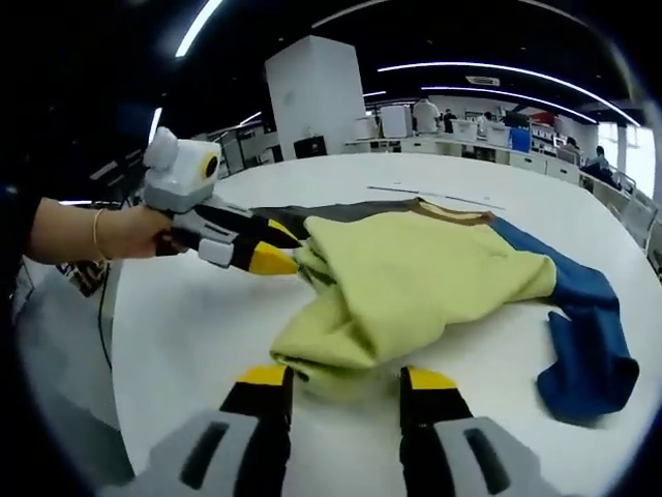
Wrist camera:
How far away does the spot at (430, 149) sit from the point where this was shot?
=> The spot at (430, 149) lies at roughly 191.6 cm from the camera.
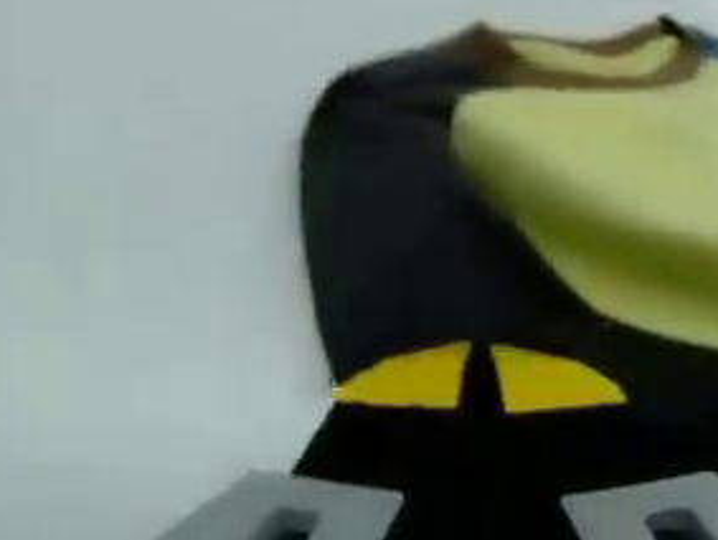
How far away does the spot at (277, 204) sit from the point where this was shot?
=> The spot at (277, 204) lies at roughly 19.6 cm from the camera.
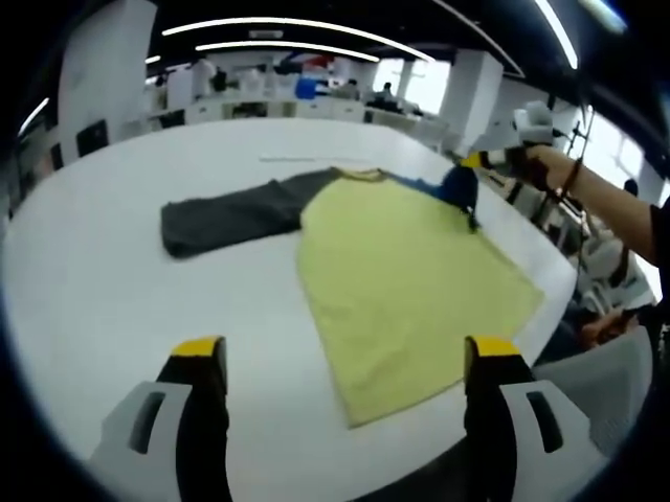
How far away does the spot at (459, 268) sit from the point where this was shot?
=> The spot at (459, 268) lies at roughly 28.6 cm from the camera.
